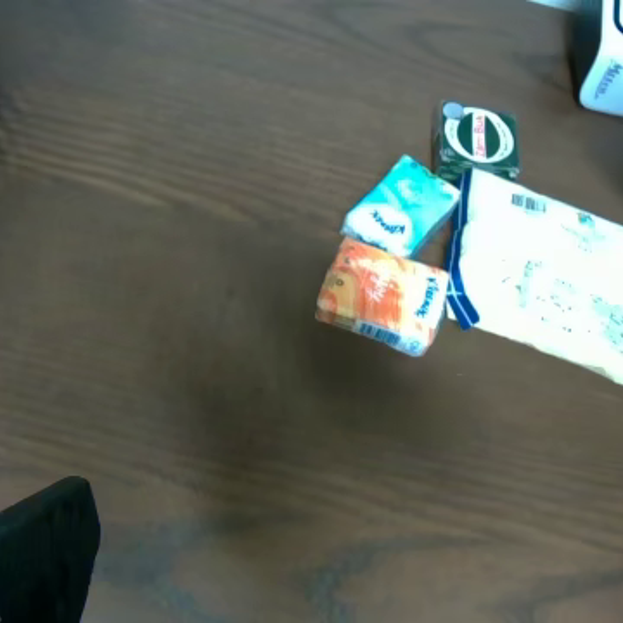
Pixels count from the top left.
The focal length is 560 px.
Check whether the light-blue packet at (397, 217) sits less than 10 centimeters away from the jaw tips.
Answer:
Nope
Operator question: is the orange box at (385, 293) on the right of the gripper?
Answer:
Yep
left or right of the jaws: the small barcode at (526, 201)
Tell me briefly.
Answer:
Going by the photo, right.
